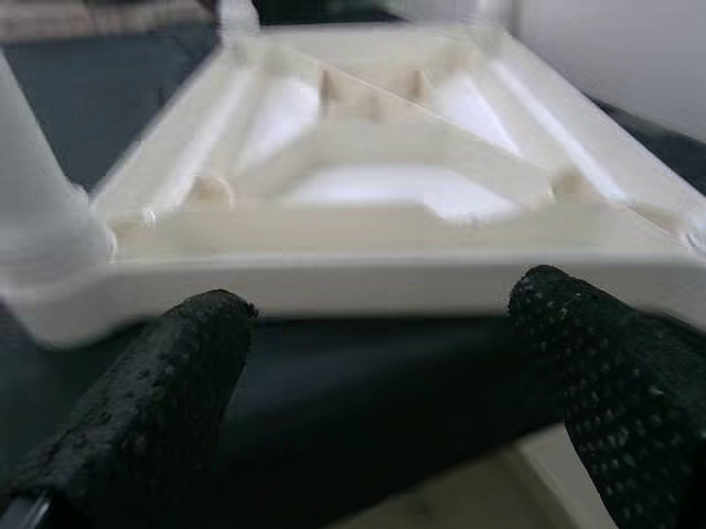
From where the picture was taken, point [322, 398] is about 7.3 in away.
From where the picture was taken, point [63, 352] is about 7.9 in away.
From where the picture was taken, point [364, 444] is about 7.7 in away.
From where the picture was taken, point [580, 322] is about 3.0 in away.
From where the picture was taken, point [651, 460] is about 2.4 in away.
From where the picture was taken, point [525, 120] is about 14.6 in away.
